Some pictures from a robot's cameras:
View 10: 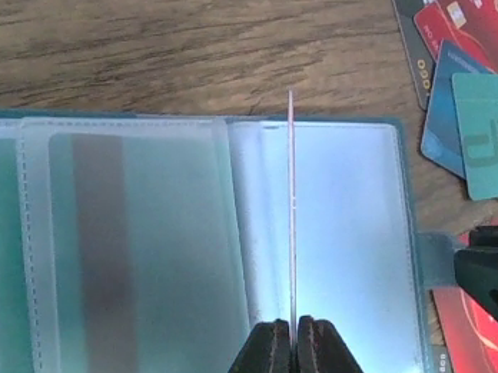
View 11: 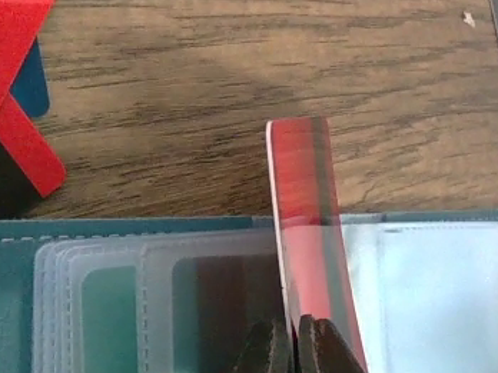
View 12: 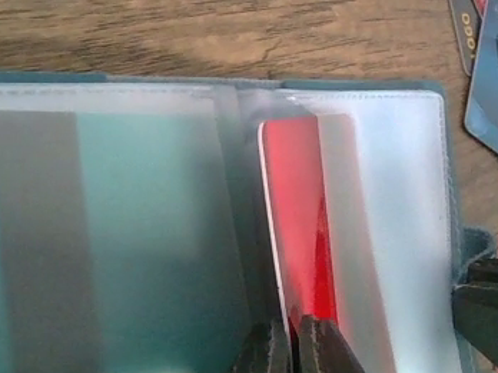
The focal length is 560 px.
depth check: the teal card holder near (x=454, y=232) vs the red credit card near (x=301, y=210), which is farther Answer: It would be the teal card holder.
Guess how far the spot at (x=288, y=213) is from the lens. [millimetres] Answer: 96 millimetres from the camera.
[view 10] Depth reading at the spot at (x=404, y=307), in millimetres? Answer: 187 millimetres or so.
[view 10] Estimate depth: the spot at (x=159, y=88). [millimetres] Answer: Roughly 160 millimetres.
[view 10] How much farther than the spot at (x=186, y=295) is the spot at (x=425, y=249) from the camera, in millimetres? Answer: The spot at (x=425, y=249) sits 63 millimetres further back.
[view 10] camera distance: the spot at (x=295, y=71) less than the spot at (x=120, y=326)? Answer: Nope
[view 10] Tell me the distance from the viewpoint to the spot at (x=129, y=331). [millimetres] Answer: Looks like 130 millimetres.
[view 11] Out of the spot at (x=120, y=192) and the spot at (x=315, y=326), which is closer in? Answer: Looks like the spot at (x=315, y=326).
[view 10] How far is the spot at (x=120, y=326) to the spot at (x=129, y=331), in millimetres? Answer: 2 millimetres
